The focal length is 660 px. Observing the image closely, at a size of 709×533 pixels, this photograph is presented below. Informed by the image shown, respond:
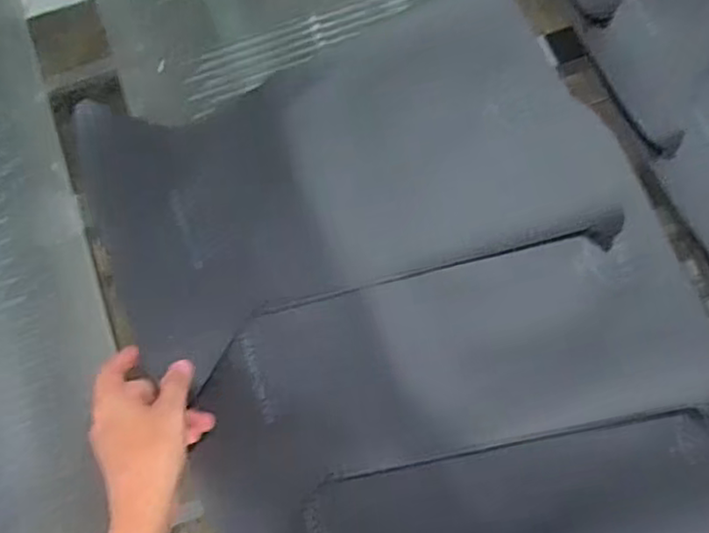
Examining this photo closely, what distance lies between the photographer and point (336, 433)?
565mm

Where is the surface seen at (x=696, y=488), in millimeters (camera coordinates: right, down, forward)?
(277, 180, 548)

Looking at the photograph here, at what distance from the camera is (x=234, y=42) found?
64.7cm

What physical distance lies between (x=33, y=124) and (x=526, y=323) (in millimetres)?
497

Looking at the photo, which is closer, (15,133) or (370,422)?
(370,422)

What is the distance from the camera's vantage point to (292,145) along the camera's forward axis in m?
0.629

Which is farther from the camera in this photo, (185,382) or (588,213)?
(588,213)

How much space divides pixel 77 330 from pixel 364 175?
11.58 inches

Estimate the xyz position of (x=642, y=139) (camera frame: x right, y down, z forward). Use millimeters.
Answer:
(264, -116, 607)

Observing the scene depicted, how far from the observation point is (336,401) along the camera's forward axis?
56.9cm

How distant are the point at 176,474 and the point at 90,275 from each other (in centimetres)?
22.1

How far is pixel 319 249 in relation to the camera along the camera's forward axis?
63.6 centimetres

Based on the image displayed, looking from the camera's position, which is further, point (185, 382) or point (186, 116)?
point (186, 116)

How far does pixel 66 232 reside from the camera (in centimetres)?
61.3

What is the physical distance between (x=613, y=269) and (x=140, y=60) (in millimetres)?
483

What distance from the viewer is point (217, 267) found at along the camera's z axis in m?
0.613

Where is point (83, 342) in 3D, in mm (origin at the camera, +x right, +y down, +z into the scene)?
(-237, 66, 581)

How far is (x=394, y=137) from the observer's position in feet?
2.058

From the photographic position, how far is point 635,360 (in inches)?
22.96

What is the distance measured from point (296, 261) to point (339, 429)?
0.536 feet

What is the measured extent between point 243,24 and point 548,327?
41.2cm
